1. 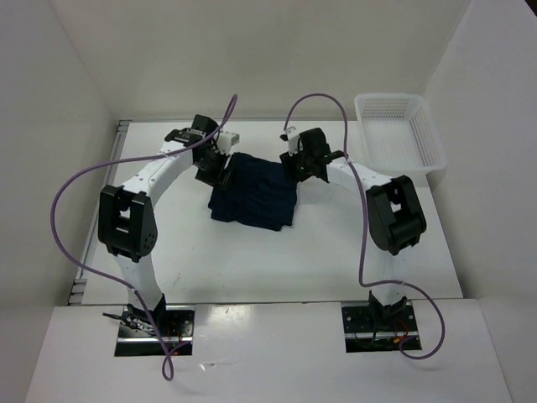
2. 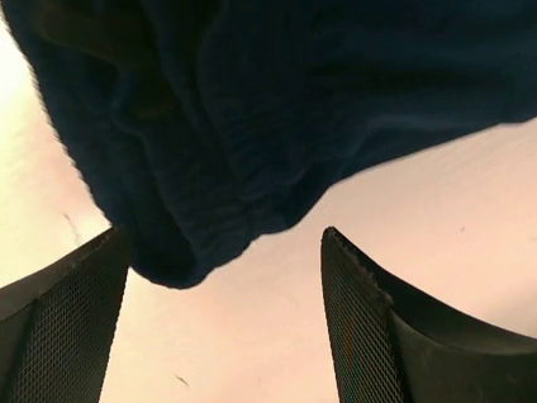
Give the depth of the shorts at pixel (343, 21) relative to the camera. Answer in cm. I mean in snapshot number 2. 19.0cm
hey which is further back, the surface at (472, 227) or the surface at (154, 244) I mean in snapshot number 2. The surface at (472, 227)
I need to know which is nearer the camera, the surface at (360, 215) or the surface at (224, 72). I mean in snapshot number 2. The surface at (224, 72)
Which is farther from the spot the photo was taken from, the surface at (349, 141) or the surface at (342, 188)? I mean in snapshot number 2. The surface at (342, 188)
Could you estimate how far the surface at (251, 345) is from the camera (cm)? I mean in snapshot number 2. 32.0cm
